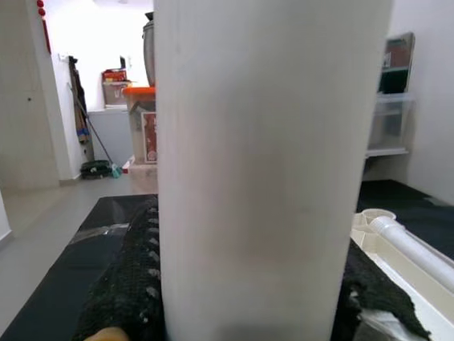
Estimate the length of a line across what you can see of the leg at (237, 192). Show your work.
Physical size: about 3.8 cm
Opposite edges: (159, 192), (358, 192)
Size in pixels = 358 - 159 = 199 px
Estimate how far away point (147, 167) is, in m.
1.09
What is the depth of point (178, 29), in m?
0.05
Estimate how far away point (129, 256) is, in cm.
6.5
